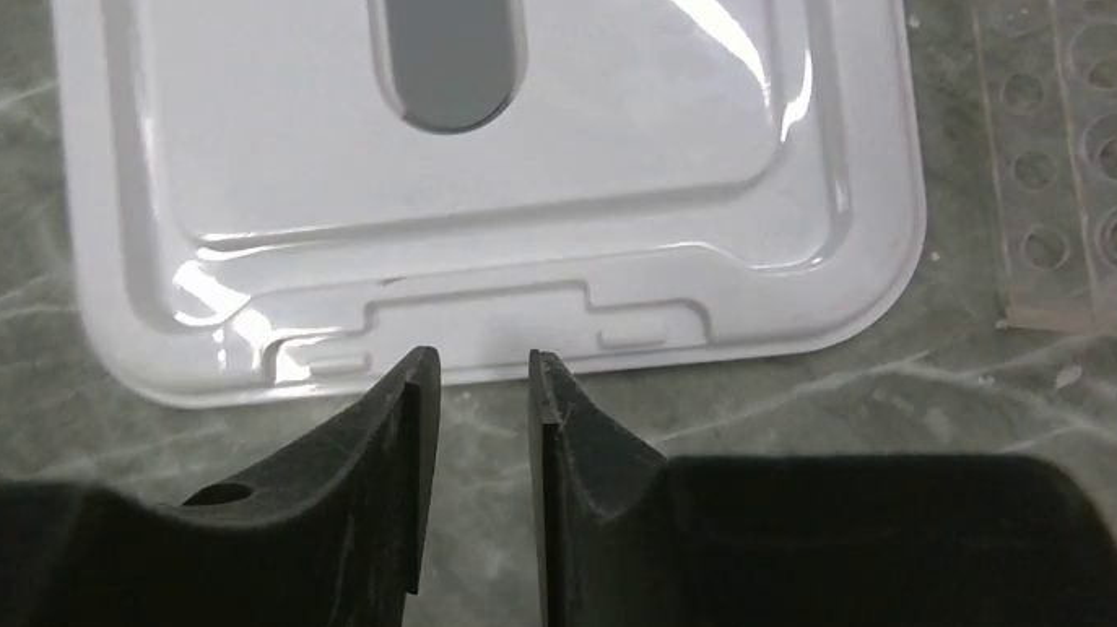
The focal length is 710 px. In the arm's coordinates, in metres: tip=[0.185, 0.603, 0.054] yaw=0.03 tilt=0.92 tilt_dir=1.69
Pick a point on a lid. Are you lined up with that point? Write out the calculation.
Lid: pixel (485, 125)
Going straight down, the gripper lands at: (499, 361)
Offset right in the image ≈ -0.002 m
Offset up in the image ≈ 0.057 m
Image right, in the arm's axes = (cos(yaw), sin(yaw)) = (cos(0.03), sin(0.03)) = (1.000, 0.030)
Image up, in the arm's axes = (-sin(yaw), cos(yaw)) = (-0.030, 1.000)
Move = offset right × image right + offset up × image up = -0.002 × (1.000, 0.030) + 0.057 × (-0.030, 1.000) = (-0.004, 0.057) m
Target = tip + move = (0.185, 0.603) + (-0.004, 0.057) = (0.181, 0.660) m
Distance to move = √((-0.004)² + 0.057²) = 0.057 m
Lined up (within 0.02 m)? 0.057 ≥ 0.02, so no
